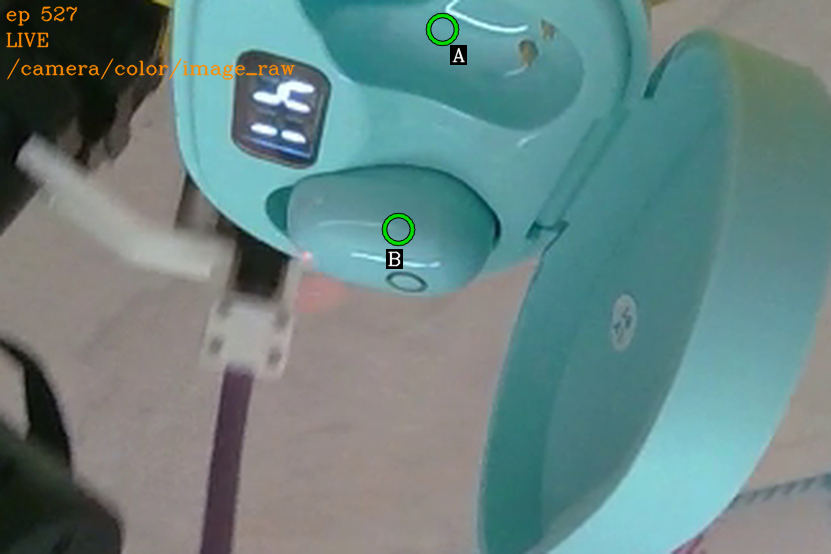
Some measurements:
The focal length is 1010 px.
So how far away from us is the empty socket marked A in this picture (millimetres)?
86 millimetres

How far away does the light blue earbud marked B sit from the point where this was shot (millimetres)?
98 millimetres

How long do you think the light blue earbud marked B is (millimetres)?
21 millimetres

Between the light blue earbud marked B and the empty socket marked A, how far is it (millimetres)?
20 millimetres

